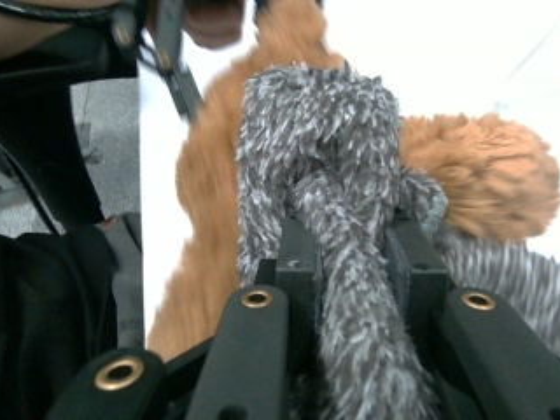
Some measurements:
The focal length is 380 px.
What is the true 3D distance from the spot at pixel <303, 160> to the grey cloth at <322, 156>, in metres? 0.005
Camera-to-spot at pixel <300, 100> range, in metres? 0.104
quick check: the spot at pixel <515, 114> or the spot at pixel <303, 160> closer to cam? spot at pixel <303, 160>
